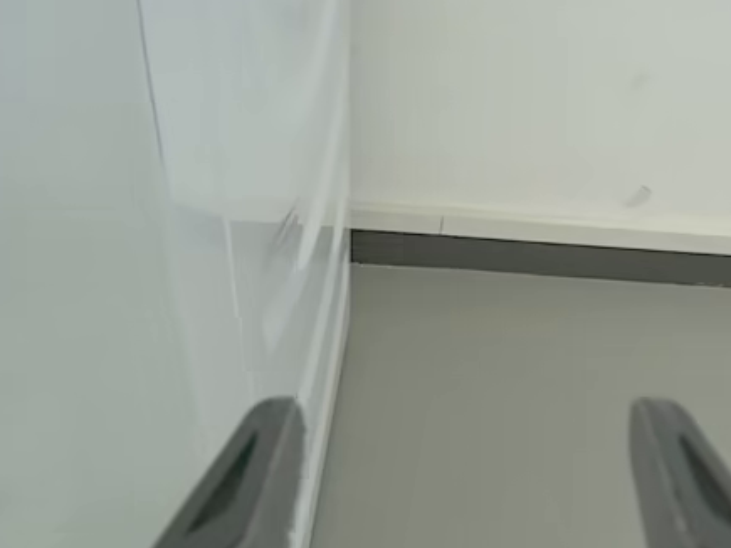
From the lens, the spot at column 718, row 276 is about 92.1 centimeters away.
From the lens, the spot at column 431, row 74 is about 85.6 centimeters away.
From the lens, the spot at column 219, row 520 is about 9.0 centimeters away.
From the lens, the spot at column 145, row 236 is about 24.9 centimeters away.
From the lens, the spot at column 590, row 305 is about 91.0 centimeters away.
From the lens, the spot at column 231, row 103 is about 31.2 centimeters away.
